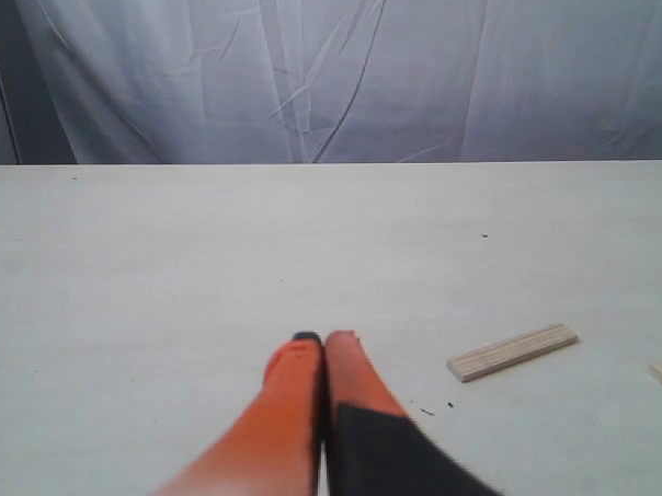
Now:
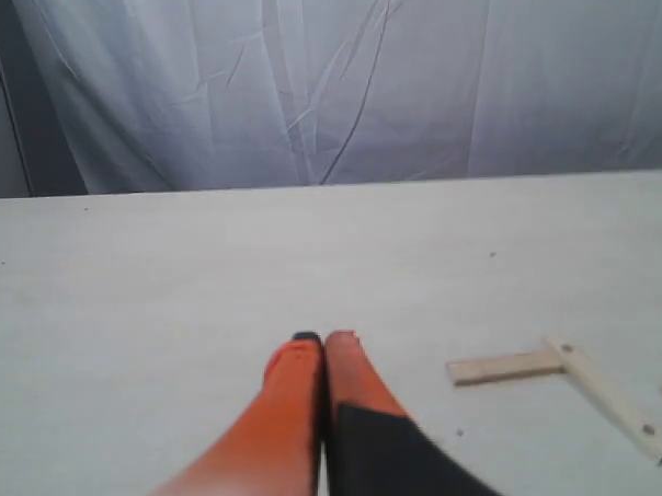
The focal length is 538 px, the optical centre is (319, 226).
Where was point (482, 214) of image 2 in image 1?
[477, 197]
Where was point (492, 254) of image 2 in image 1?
[486, 237]
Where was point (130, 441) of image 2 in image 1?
[123, 412]
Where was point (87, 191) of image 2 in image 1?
[76, 160]
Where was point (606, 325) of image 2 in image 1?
[598, 309]
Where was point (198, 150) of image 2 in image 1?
[190, 125]
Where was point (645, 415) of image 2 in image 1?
[635, 396]
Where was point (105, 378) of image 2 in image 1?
[97, 349]
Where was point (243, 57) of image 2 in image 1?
[239, 31]
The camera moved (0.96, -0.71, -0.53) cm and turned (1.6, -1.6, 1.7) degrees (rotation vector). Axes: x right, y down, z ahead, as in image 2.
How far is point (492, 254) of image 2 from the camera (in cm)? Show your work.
Same point in image 1: (486, 237)
Lens distortion: small
Corrected for the turn = (486, 237) rotated by (-1.6, 1.6, -1.7) degrees = (503, 247)
Parallax in x = 503 - 492 = 11 px
Pixels from centre = 503 - 319 = 184 px
Depth = (focal length × move right - pixels from centre × move ahead) / parallax = (538 × 0.96 - 184 × (-0.53)) / 11 = (516.48 - (-97.52)) / 11 = 614 / 11 = 55.8 cm
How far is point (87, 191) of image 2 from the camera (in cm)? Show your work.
Same point in image 1: (76, 160)
Lens distortion: small
Corrected for the turn = (76, 160) rotated by (-1.6, 1.6, -1.7) degrees = (93, 183)
Parallax in y = 183 - 191 = -8 px, too small to triangulate
Depth ≈ 100.1 cm
